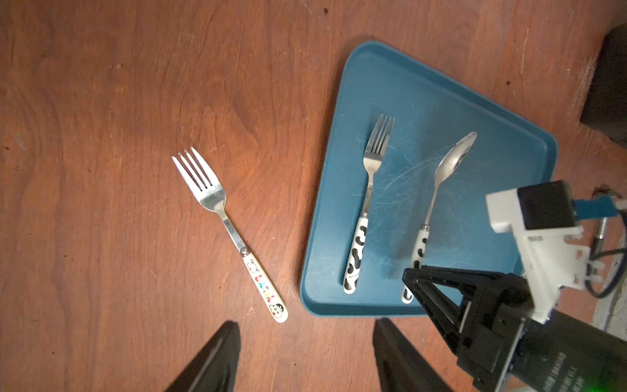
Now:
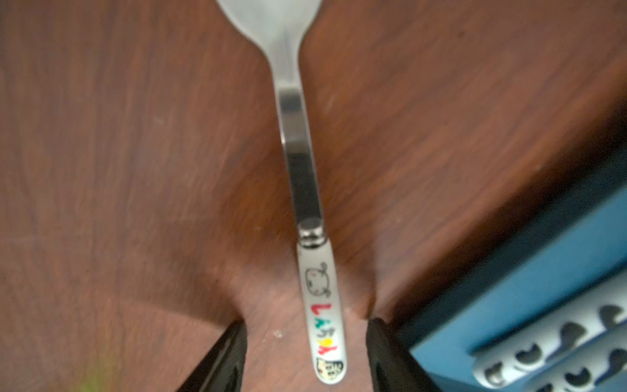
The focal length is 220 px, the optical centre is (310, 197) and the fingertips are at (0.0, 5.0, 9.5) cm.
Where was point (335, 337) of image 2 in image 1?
[271, 290]
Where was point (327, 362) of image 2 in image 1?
[273, 305]
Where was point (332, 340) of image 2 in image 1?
[270, 292]
